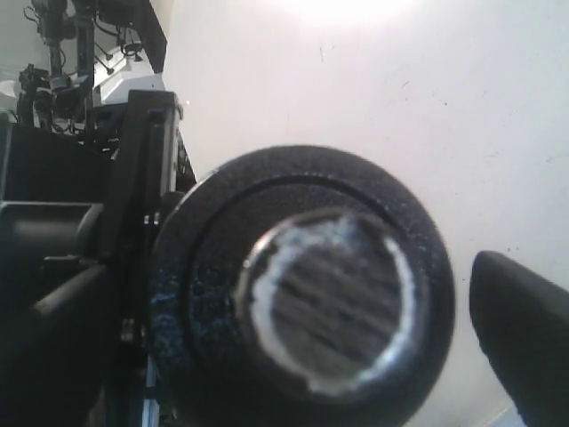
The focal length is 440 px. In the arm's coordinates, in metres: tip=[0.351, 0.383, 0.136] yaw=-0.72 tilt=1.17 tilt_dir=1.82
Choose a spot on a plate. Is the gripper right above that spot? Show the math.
Plate: pixel (196, 294)
Where the gripper would land: (551, 306)
Error right in the image ~ 0.014 m (measured parallel to the ground, though from here the point appears left of the landing spot)
Error up in the image ~ 0.005 m
Image right, in the arm's axes = (cos(yaw), sin(yaw)) = (cos(-0.72), sin(-0.72)) = (0.752, -0.659)
Image up, in the arm's axes = (-sin(yaw), cos(yaw)) = (0.659, 0.752)
Move = error right * image right + error up * image up = 0.014 * (0.752, -0.659) + 0.005 * (0.659, 0.752) = (0.014, -0.005) m
Target = tip + move = (0.351, 0.383) + (0.014, -0.005) = (0.365, 0.378) m
Distance to move = sqrt(0.014**2 + (-0.005)**2) = 0.015 m
Lined up (within 0.02 m)? 0.015 < 0.02, so yes
